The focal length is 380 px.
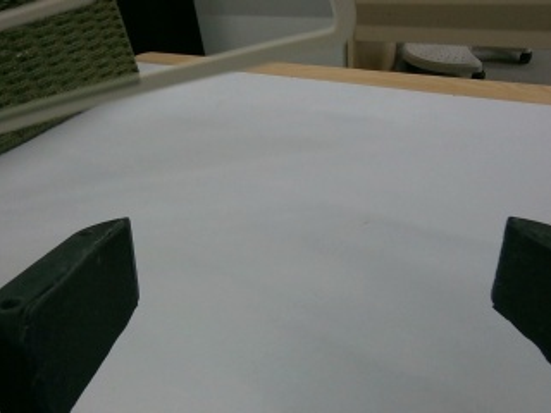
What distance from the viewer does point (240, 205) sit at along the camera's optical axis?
29.6cm

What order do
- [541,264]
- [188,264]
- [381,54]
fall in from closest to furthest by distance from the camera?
1. [541,264]
2. [188,264]
3. [381,54]

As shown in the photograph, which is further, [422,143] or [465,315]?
[422,143]

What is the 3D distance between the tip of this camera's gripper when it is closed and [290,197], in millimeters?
183

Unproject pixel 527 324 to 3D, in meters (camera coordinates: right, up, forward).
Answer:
(0.052, -0.025, 0.077)

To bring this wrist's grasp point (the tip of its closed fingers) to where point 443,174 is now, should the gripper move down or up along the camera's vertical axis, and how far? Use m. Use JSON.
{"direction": "up", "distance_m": 0.031}

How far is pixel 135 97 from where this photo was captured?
0.507 metres

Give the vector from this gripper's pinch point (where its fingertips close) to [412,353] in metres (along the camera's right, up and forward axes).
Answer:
(0.058, -0.067, 0.073)

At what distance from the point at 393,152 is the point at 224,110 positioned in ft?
0.674

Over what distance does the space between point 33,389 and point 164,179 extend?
11.36 inches

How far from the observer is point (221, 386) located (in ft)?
0.612

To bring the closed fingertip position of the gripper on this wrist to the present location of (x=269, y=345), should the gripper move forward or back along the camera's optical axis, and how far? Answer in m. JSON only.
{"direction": "forward", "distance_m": 0.088}

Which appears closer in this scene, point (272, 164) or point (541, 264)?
point (541, 264)

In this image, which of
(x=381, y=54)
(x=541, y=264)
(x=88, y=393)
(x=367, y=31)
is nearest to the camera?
(x=541, y=264)

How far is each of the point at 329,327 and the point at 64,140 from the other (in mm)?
383

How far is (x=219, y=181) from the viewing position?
0.325m

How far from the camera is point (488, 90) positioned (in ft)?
1.397

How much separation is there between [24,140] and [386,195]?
41.2 centimetres

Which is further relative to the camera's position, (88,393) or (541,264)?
(88,393)

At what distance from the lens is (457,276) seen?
217 mm

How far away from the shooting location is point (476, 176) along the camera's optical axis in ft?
0.926

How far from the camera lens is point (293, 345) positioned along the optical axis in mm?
198

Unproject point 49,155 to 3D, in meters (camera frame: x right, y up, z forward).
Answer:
(-0.245, 0.055, 0.406)

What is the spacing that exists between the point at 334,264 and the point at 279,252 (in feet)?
0.125

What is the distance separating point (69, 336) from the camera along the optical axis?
0.069 m

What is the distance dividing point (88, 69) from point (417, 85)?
1.370ft

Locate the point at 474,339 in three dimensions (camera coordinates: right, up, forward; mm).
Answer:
(100, -67, 186)
